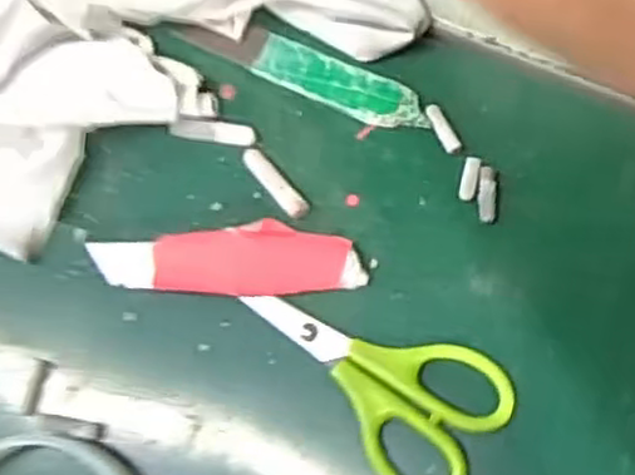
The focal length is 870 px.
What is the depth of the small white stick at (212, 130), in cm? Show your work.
Edges: (168, 126), (256, 138)
Real size ~ 3.6 cm
Size in pixels = sqrt((256 - 168)**2 + (138 - 126)**2) = 89 px
Distance = focal length * real size / size in pixels = 870 * 3.6 / 89 = 35.2 cm
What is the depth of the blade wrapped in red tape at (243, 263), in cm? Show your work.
Edges: (90, 257), (359, 257)
Real size ~ 10.3 cm
Size in pixels = 359 - 90 = 269 px
Distance = focal length * real size / size in pixels = 870 * 10.3 / 269 = 33.3 cm
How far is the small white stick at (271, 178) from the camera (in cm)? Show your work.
Edges: (244, 150), (303, 215)
Real size ~ 3.5 cm
Size in pixels = sqrt((303 - 244)**2 + (215 - 150)**2) = 88 px
Distance = focal length * real size / size in pixels = 870 * 3.5 / 88 = 34.6 cm
